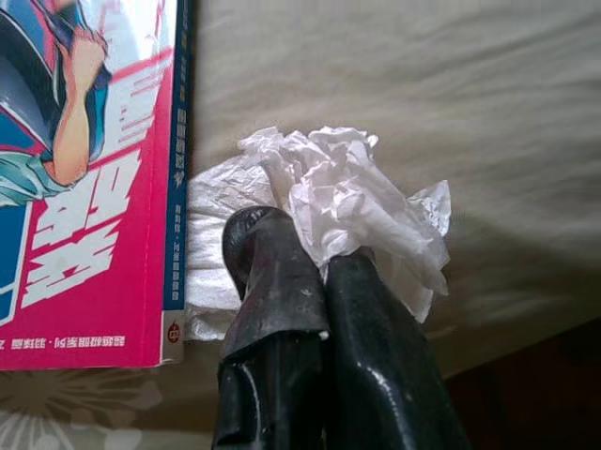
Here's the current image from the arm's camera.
**Work out how far the spot at (x=43, y=52) is from the camera's viewpoint. In inches, please.**
Around 5.4in.

**what depth is the spot at (x=574, y=147) at
In inches, please.**
Looks like 5.0in.

**i need the depth for the spot at (x=570, y=112)
In inches, please.**
It's about 5.0in away.

**Quick one: depth of the spot at (x=261, y=150)? In inches, please.**
Roughly 5.1in.

**Find the depth of the spot at (x=123, y=102). In inches, please.**
About 5.2in from the camera.

**From where this photo was taken, how far away is the spot at (x=130, y=374)? In inches, please.**
The camera is 5.2in from the spot at (x=130, y=374).

